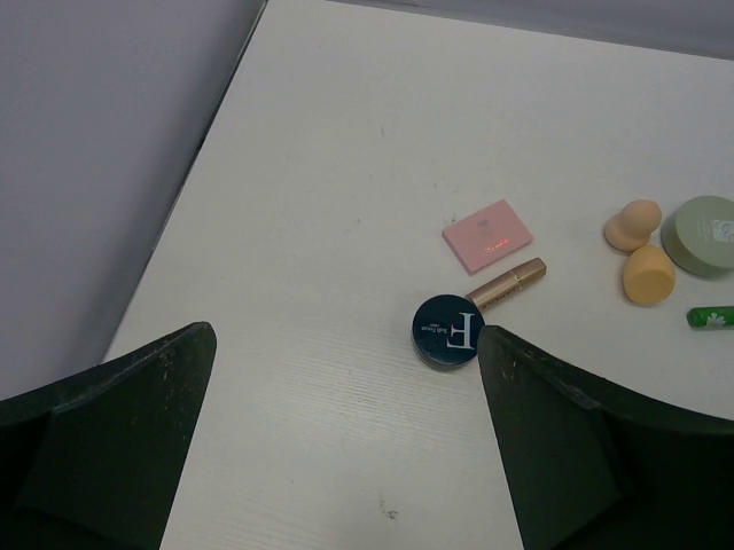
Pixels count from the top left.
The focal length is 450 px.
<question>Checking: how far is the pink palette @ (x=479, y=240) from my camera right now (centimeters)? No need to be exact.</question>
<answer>approx. 43 cm</answer>
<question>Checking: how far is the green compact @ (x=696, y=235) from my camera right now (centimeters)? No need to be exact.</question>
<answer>approx. 41 cm</answer>
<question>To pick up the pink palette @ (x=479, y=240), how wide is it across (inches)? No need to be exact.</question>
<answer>approx. 2 in</answer>
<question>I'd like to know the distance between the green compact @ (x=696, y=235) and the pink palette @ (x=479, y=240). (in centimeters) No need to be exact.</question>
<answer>approx. 19 cm</answer>
